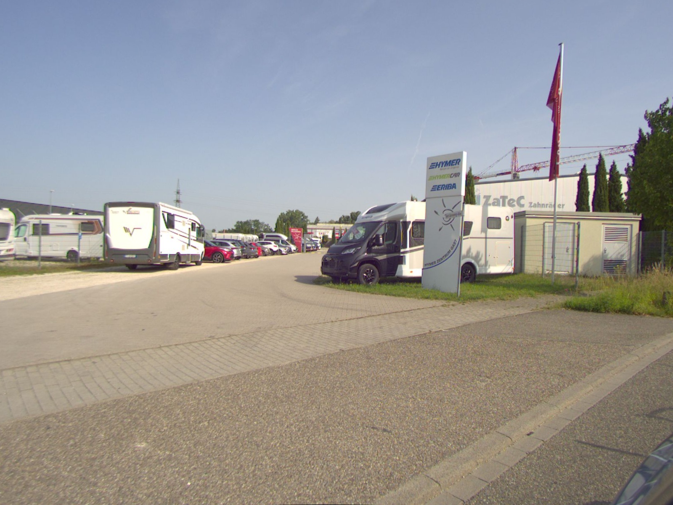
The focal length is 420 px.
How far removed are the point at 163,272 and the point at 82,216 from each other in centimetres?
975

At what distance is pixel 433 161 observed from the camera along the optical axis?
42.1ft

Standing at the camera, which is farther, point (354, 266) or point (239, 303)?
point (354, 266)

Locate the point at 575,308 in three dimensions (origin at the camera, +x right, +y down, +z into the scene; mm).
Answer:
(5406, 1221, 9593)

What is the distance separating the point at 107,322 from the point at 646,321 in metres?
10.0

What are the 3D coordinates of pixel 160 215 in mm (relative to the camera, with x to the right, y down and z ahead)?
(-7388, -1506, 17339)

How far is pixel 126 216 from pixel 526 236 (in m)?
17.2

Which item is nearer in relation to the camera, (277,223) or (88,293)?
(88,293)

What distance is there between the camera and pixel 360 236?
49.9 feet

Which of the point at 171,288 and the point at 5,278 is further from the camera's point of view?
the point at 5,278

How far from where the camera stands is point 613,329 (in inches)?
299

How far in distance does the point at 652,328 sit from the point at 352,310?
5549 mm

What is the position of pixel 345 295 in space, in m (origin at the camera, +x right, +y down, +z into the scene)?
(0.24, 1.04, 10.49)

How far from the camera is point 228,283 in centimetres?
1271

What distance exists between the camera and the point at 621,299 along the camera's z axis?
10026 mm

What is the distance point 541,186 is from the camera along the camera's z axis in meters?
45.0

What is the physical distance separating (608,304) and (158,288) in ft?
36.3

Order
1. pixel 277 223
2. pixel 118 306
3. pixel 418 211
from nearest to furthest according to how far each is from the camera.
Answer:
pixel 118 306
pixel 418 211
pixel 277 223

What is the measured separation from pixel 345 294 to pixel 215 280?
198 inches

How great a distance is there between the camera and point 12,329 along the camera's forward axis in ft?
19.5

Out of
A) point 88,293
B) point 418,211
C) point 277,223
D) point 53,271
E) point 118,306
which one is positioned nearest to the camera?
point 118,306

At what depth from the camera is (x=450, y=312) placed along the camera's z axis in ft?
28.2

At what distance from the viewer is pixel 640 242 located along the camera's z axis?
18.3 meters
